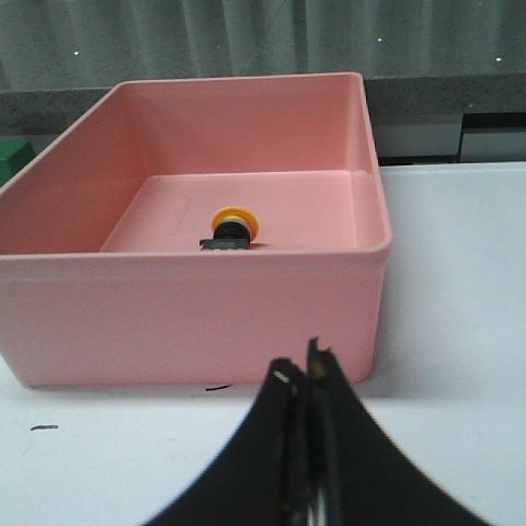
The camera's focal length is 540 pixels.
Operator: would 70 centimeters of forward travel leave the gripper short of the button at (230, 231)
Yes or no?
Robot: No.
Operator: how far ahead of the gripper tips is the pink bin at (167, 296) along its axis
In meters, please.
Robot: 0.162 meters.
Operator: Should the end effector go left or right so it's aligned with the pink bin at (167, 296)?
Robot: Left.
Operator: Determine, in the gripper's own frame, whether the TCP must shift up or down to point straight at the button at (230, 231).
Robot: Down.
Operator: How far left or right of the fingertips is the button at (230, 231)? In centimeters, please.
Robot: Left by 5.5 centimeters.
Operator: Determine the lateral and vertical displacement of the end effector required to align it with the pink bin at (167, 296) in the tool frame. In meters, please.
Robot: Left by 0.072 meters, down by 0.053 meters.
